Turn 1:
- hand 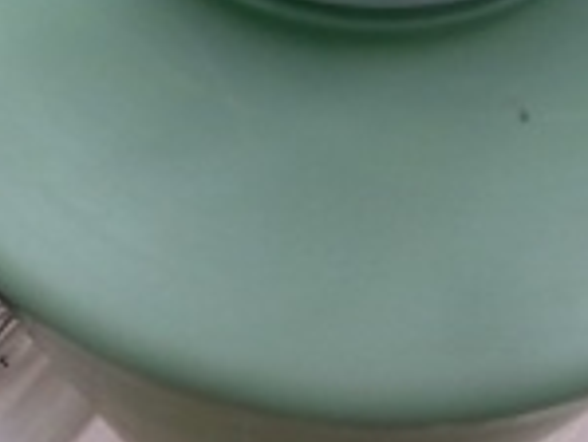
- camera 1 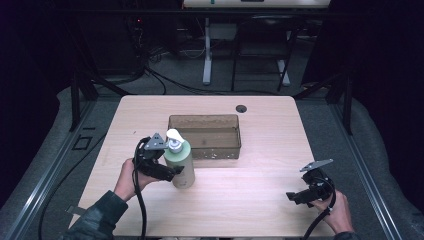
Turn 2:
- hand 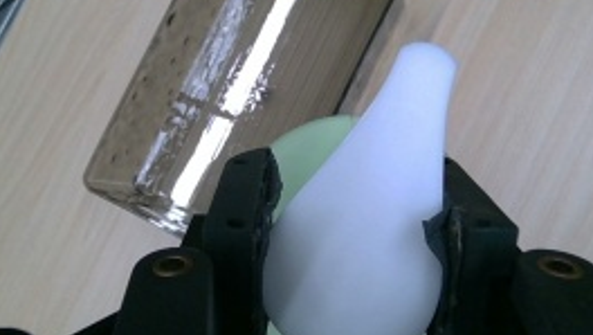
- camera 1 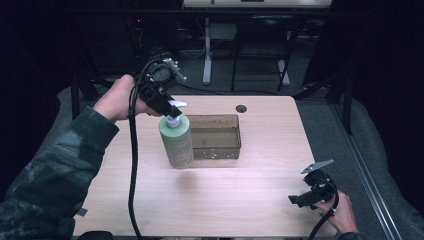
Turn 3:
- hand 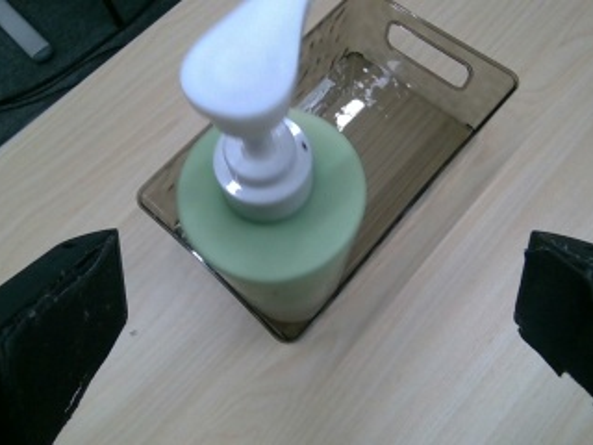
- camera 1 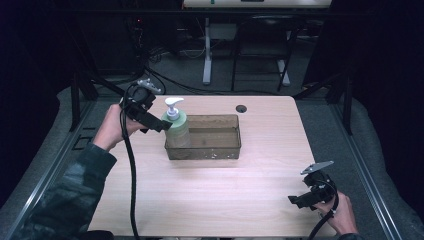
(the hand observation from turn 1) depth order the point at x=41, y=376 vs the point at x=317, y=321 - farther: The point at x=41, y=376
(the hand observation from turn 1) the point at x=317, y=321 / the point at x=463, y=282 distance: 1cm
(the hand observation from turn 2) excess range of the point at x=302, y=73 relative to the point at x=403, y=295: 34cm
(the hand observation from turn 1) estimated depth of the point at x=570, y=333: 6cm
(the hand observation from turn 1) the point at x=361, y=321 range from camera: 6cm
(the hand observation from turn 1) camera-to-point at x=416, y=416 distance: 6cm
